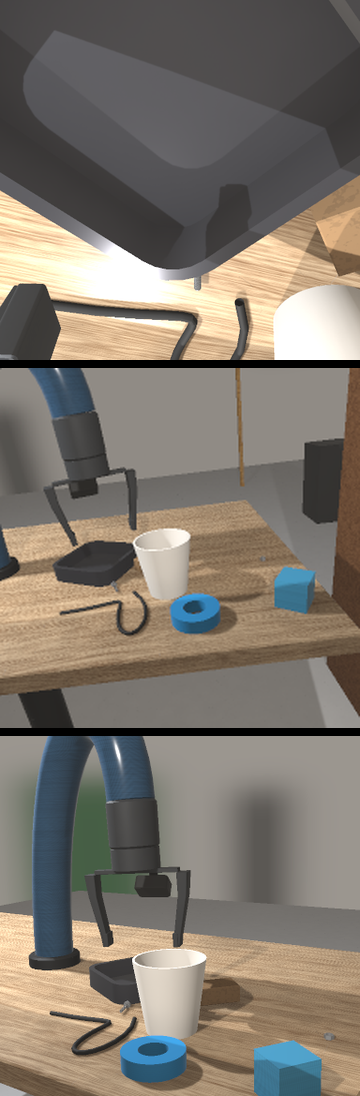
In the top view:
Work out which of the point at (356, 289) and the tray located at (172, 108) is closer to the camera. the tray located at (172, 108)
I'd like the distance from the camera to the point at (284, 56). 12.9 cm
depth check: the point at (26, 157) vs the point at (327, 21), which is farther the point at (26, 157)
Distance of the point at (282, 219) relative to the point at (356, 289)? 10.3 cm
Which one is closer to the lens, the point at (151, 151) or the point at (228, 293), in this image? the point at (151, 151)
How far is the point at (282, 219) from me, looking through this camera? 14.1 cm
